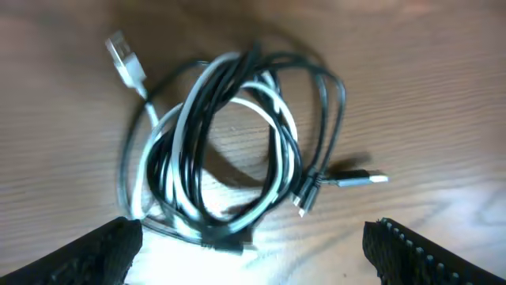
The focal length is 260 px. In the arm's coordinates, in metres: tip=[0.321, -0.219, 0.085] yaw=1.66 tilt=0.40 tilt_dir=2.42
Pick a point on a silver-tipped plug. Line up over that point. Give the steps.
Silver-tipped plug: at (360, 180)
Spot straight below the gripper: (214, 165)
Gap right in the picture ≈ 0.121 m
Gap up in the picture ≈ -0.020 m
Picture right, in the arm's axes = (cos(yaw), sin(yaw)) = (cos(1.66), sin(1.66)) = (-0.089, 0.996)
Picture up, in the arm's axes = (-sin(yaw), cos(yaw)) = (-0.996, -0.089)
Move = gap right × picture right + gap up × picture up = 0.121 × (-0.089, 0.996) + (-0.020) × (-0.996, -0.089) = (0.009, 0.122) m
Target = tip + move = (0.321, -0.219) + (0.009, 0.122) = (0.330, -0.097) m
Distance to move = √(0.009² + 0.122²) = 0.122 m
Lined up before the move (within 0.02 m)? 0.122 ≥ 0.02, so no
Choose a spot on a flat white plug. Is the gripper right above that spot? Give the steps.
Flat white plug: at (126, 64)
Spot straight below the gripper: (214, 165)
Gap right in the picture ≈ -0.052 m
Gap up in the picture ≈ 0.068 m
Picture right, in the arm's axes = (cos(yaw), sin(yaw)) = (cos(1.66), sin(1.66)) = (-0.089, 0.996)
Picture up, in the arm's axes = (-sin(yaw), cos(yaw)) = (-0.996, -0.089)
Move = gap right × picture right + gap up × picture up = -0.052 × (-0.089, 0.996) + 0.068 × (-0.996, -0.089) = (-0.063, -0.058) m
Target = tip + move = (0.321, -0.219) + (-0.063, -0.058) = (0.258, -0.277) m
Distance to move = √((-0.063)² + (-0.058)²) = 0.086 m
Lined up (within 0.02 m)? 0.086 ≥ 0.02, so no
